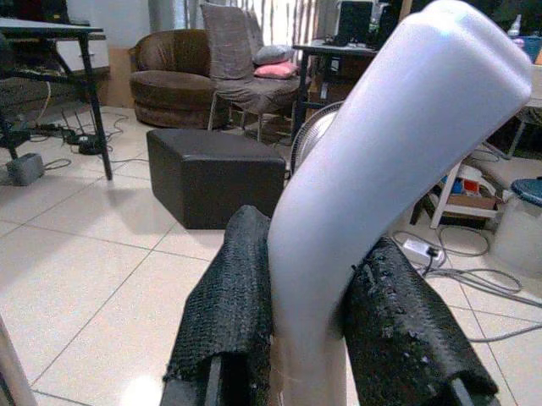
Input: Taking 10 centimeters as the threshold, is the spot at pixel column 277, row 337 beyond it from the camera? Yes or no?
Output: no
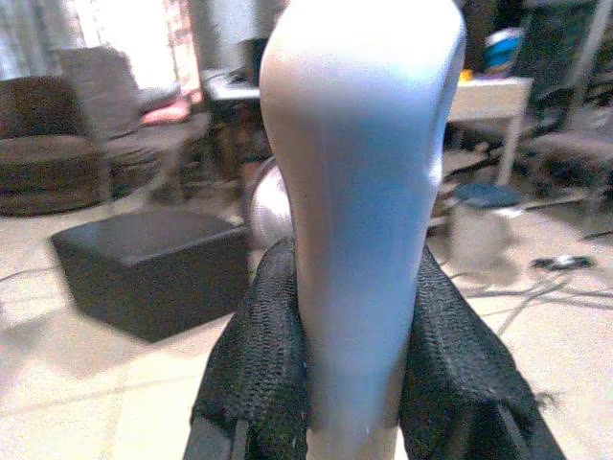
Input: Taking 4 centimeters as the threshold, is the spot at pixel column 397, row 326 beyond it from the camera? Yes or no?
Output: yes
